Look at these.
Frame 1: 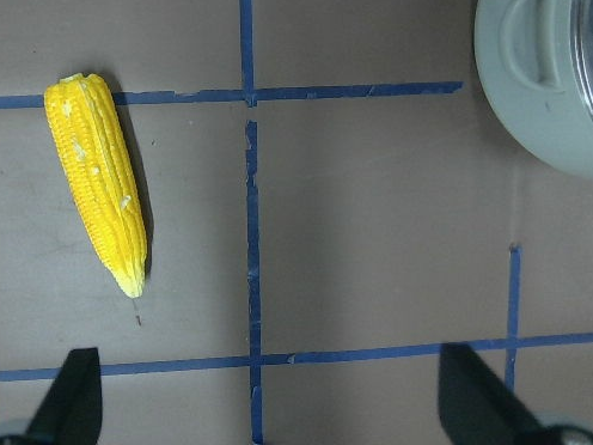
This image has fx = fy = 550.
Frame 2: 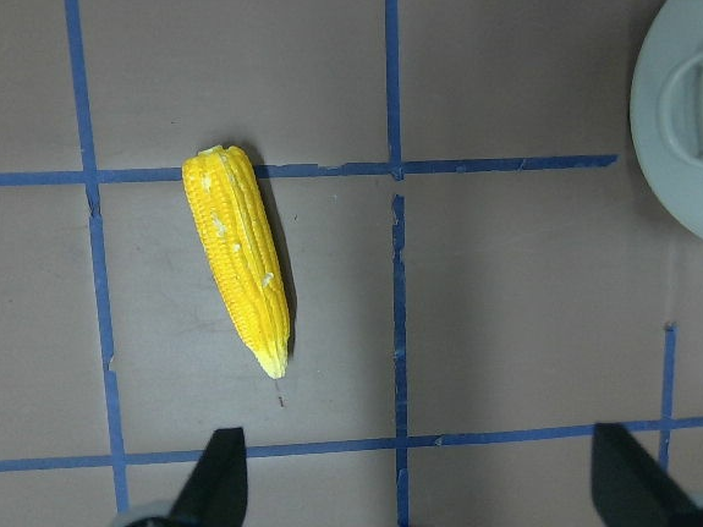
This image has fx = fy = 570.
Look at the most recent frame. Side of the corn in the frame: left.
